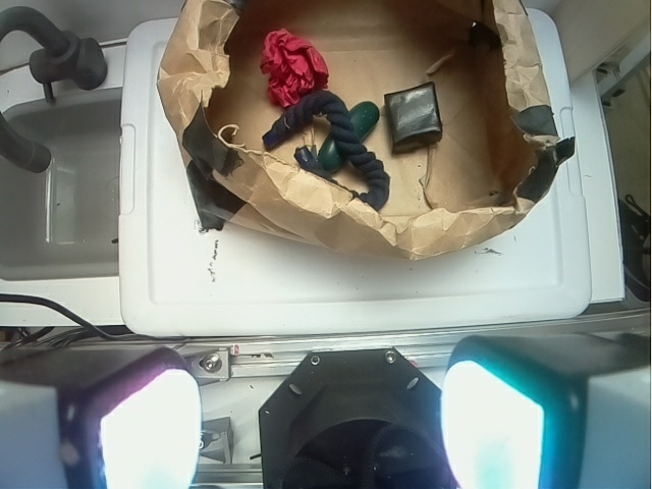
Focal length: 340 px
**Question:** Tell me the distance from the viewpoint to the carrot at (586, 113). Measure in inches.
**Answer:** not in frame

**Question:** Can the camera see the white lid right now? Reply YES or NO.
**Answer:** YES

